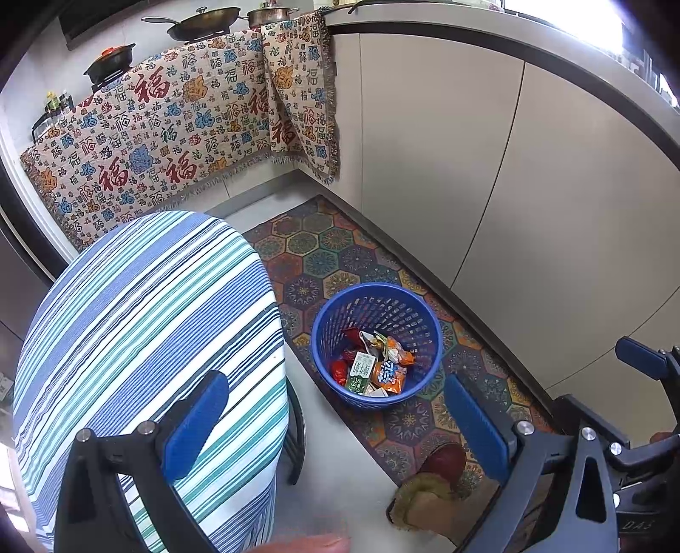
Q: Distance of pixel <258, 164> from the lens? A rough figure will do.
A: 99 cm
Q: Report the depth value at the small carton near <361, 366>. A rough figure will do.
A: 61 cm
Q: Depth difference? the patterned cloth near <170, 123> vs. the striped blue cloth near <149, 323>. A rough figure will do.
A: 36 cm
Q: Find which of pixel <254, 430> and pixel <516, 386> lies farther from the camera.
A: pixel <516, 386>
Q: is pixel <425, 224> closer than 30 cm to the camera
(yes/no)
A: no
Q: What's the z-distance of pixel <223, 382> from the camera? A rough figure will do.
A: 10 cm
